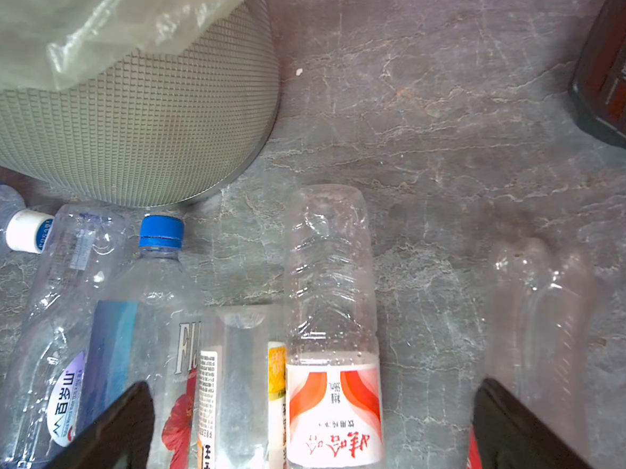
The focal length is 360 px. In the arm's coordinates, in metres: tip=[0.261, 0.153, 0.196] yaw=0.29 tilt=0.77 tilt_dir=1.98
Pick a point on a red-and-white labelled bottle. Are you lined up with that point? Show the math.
Red-and-white labelled bottle: at (331, 402)
Going straight down, the gripper lands at: (334, 358)
Offset right in the picture ≈ -0.001 m
Offset up in the picture ≈ -0.022 m
Picture right, in the arm's axes = (cos(yaw), sin(yaw)) = (cos(0.29), sin(0.29)) = (0.958, 0.286)
Picture up, in the arm's axes = (-sin(yaw), cos(yaw)) = (-0.286, 0.958)
Move = offset right × picture right + offset up × picture up = -0.001 × (0.958, 0.286) + (-0.022) × (-0.286, 0.958) = (0.005, -0.021) m
New position = tip + move = (0.261, 0.153) + (0.005, -0.021) = (0.266, 0.132) m
Length of the move = √(0.005² + (-0.021)²) = 0.022 m
Lined up (within 0.02 m)? 0.022 ≥ 0.02, so no
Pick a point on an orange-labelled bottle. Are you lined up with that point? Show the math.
Orange-labelled bottle: at (242, 412)
Going straight down, the gripper lands at: (334, 358)
Offset right in the picture ≈ -0.056 m
Offset up in the picture ≈ -0.030 m
Picture right, in the arm's axes = (cos(yaw), sin(yaw)) = (cos(0.29), sin(0.29)) = (0.958, 0.286)
Picture up, in the arm's axes = (-sin(yaw), cos(yaw)) = (-0.286, 0.958)
Move = offset right × picture right + offset up × picture up = -0.056 × (0.958, 0.286) + (-0.030) × (-0.286, 0.958) = (-0.045, -0.045) m
New position = tip + move = (0.261, 0.153) + (-0.045, -0.045) = (0.216, 0.108) m
Length of the move = √((-0.045)² + (-0.045)²) = 0.064 m
Lined up (within 0.02 m)? 0.064 ≥ 0.02, so no
